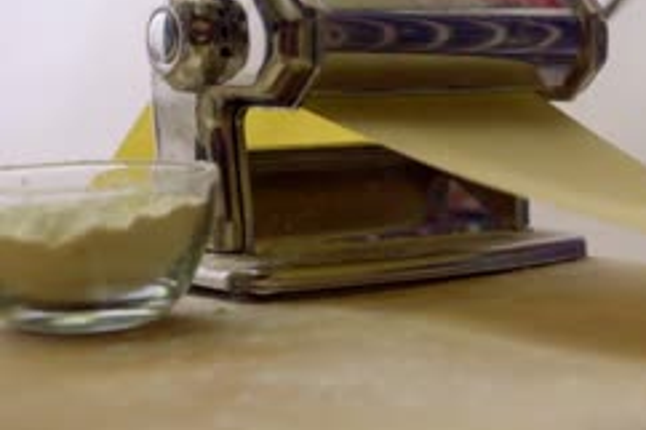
- What's the range from the camera to the chrome pasta roller at <356, 57>? Measure in centimetres. Just the number.
= 94.3
